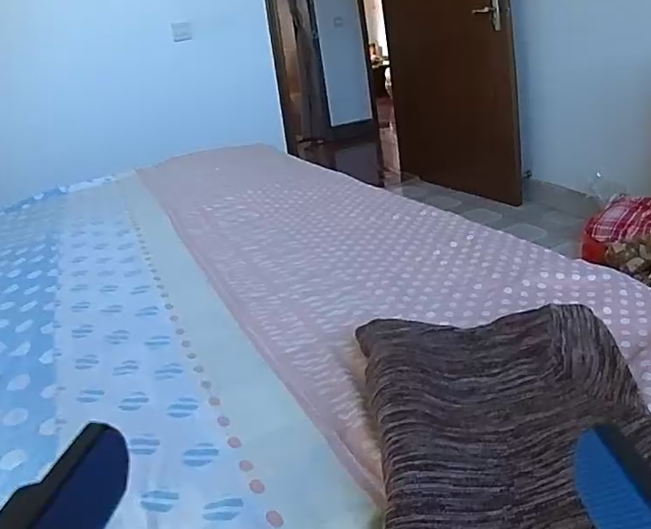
Question: is point (125, 140) closer than 100 centimeters to the camera
True or false?
Answer: False.

Question: what depth is point (626, 491) at
(in cm) Round it. Just the number.
Answer: 8

Question: Which one is deeper in the image, point (367, 17) or point (537, 74)?
Answer: point (367, 17)

Question: does point (497, 518) exceed 50 centimeters in distance from the camera
True or false?
Answer: False.

Question: Depth-wise, how much farther is point (397, 132) than point (225, 14) (cm)? Round it. Just the number.
Answer: 84

Question: Based on this photo, what's the distance between point (125, 140) and point (497, 518) (cm)? Round it. Just the number.
Answer: 237

